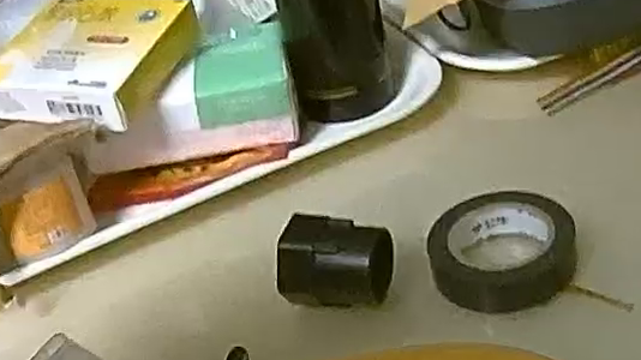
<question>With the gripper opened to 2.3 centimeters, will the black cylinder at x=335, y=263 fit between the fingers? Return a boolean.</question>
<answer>False</answer>
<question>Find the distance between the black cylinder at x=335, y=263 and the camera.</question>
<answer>Approx. 41.3 centimeters.</answer>
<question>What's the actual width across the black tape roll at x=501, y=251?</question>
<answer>Approx. 7.0 centimeters.</answer>
